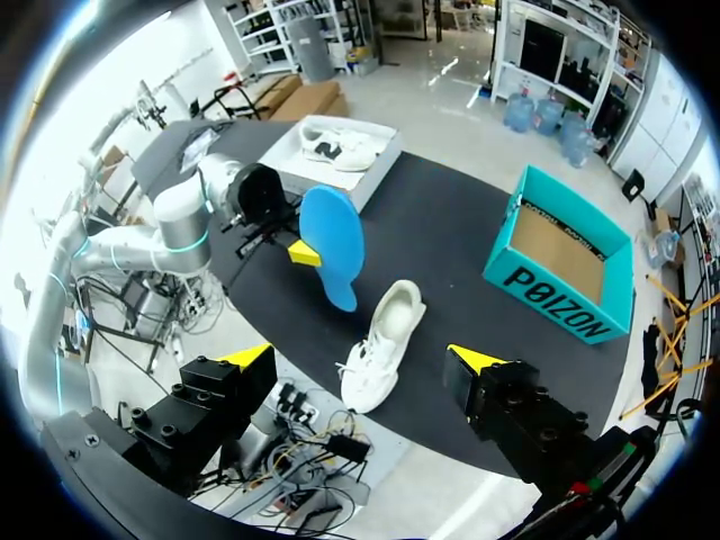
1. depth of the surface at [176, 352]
136.9 centimetres
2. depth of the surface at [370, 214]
64.0 centimetres
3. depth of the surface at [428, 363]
47.3 centimetres
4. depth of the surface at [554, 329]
43.8 centimetres
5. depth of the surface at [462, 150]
173.3 centimetres
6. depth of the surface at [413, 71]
249.6 centimetres
